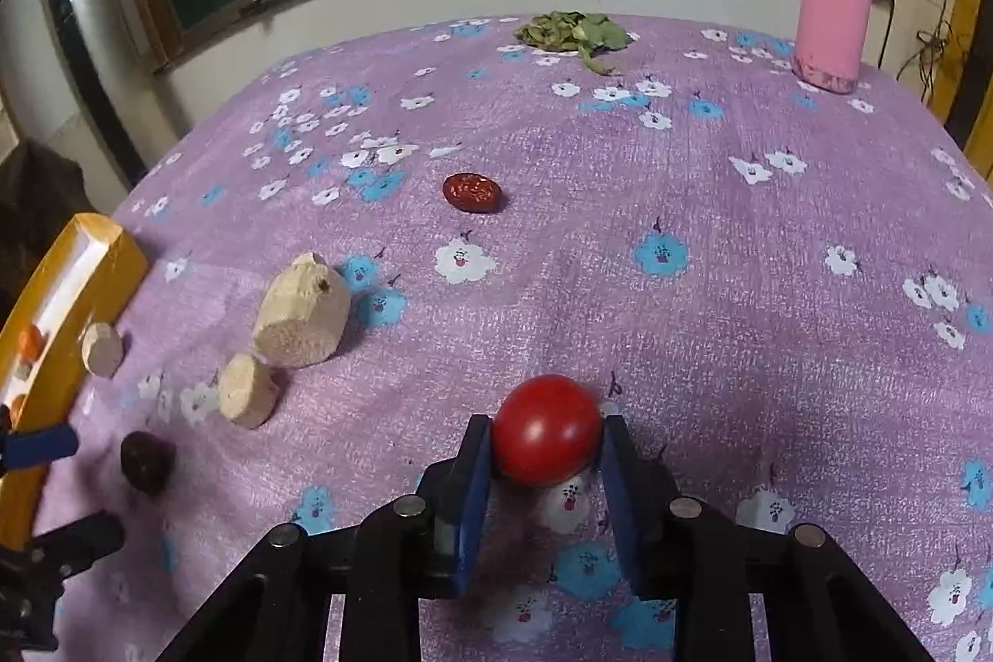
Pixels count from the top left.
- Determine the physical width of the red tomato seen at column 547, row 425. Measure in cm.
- 2.9 cm
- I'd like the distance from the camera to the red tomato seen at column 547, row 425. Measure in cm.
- 10.6 cm
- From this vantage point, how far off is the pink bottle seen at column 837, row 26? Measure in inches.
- 8.8 in
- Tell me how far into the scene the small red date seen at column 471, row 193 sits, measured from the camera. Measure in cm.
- 18.4 cm
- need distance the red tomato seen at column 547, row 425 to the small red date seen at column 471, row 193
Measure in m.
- 0.120 m
